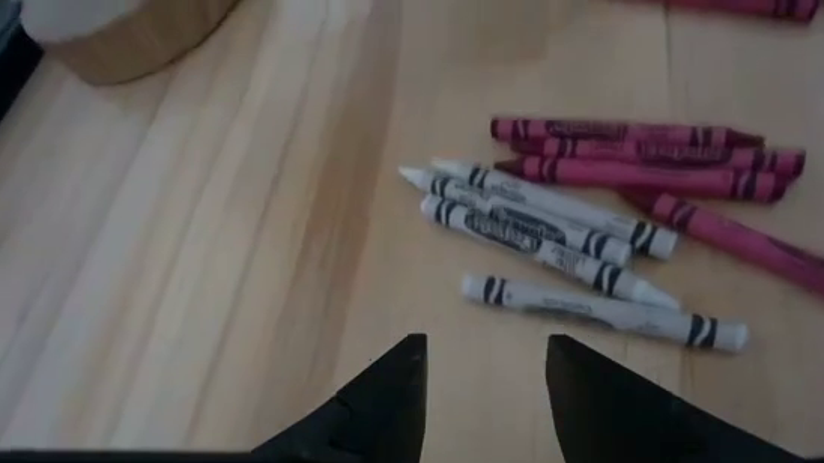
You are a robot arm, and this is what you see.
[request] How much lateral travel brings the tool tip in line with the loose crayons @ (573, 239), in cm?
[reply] 3.0 cm to the right
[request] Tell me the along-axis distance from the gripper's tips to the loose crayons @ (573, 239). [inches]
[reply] 2.1 in
